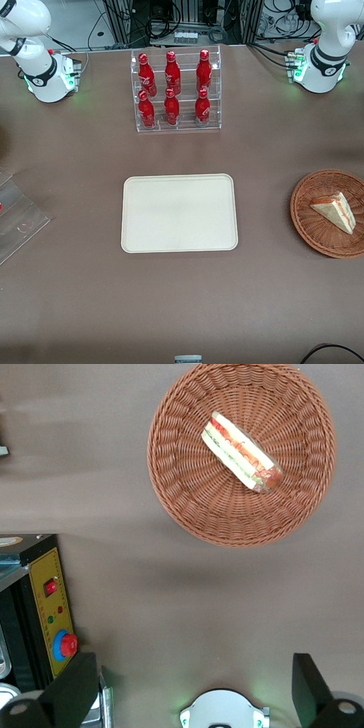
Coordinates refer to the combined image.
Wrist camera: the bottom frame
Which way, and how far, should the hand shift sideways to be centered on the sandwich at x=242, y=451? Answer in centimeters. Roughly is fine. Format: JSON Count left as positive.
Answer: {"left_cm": -4}
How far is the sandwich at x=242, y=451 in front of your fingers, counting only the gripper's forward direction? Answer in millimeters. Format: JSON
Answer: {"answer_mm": 338}
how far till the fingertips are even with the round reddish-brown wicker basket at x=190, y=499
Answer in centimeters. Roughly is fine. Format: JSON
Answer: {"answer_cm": 44}
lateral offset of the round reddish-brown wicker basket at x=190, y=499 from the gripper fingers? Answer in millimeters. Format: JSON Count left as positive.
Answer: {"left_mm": 41}
